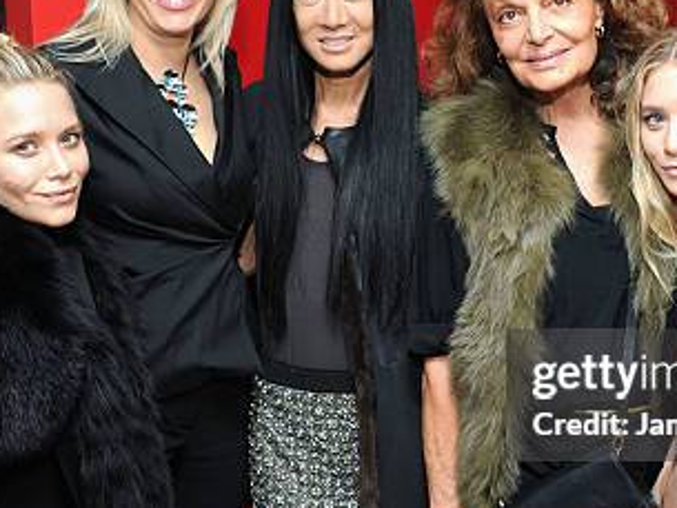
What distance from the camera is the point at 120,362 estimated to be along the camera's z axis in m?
1.90

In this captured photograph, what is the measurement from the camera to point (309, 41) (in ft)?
6.90

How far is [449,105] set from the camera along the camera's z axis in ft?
6.76

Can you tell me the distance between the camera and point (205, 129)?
2226 millimetres

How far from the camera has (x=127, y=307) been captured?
198 cm

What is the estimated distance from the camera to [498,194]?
1.89 m

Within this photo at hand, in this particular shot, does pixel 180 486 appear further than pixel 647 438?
Yes

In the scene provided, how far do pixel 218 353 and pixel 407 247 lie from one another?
0.38 metres

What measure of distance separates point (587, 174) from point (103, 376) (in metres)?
0.83

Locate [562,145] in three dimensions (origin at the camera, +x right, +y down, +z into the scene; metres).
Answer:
(0.37, -0.18, 1.99)

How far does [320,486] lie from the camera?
216 centimetres

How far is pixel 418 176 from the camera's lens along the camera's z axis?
207 centimetres

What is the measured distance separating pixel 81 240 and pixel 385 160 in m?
0.52

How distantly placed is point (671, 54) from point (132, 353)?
3.13 feet

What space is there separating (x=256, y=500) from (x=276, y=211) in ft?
1.80

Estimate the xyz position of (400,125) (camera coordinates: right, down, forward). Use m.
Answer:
(0.11, -0.22, 2.08)

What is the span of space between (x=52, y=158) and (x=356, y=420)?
27.3 inches

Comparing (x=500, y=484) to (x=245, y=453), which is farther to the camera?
(x=245, y=453)

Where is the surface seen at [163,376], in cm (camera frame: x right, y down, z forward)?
(-30, 21, 210)

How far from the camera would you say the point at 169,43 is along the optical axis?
7.31ft

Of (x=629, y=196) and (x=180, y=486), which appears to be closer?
(x=629, y=196)
